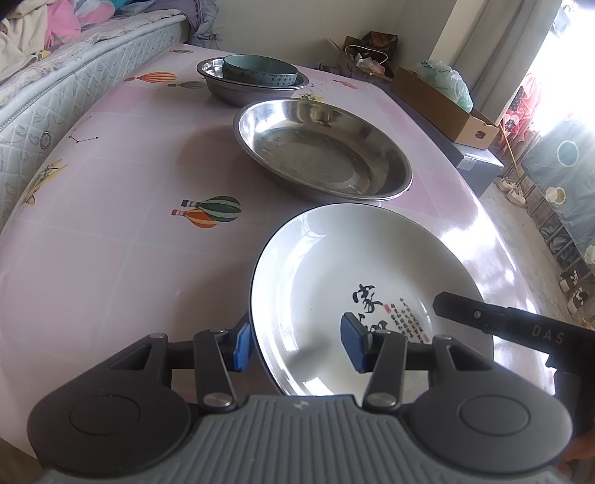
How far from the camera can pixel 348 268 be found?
19.9 centimetres

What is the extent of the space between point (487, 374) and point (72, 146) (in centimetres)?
38.6

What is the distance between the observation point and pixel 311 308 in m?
0.174

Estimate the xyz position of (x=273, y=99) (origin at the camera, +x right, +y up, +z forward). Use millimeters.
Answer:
(-33, 190, 303)

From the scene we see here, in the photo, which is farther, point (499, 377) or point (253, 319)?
point (253, 319)

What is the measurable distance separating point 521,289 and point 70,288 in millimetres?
476

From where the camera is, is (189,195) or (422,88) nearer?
(189,195)

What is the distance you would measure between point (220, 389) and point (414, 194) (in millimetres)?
326

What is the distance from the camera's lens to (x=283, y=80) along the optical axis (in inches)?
13.10

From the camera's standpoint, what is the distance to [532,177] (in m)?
1.676

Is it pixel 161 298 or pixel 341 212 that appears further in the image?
pixel 341 212

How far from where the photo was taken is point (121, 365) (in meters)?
0.069

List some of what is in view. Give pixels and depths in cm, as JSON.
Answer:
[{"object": "pink tablecloth", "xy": [112, 261], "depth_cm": 16.7}, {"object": "smaller steel bowl", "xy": [238, 91], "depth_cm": 31.0}]

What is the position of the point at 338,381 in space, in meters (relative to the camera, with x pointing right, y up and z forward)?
(0.023, -0.075, 0.152)

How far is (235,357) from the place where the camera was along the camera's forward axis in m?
0.095

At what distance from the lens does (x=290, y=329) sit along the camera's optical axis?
15.9cm

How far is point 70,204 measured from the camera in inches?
7.08

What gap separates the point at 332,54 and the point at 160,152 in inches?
74.57
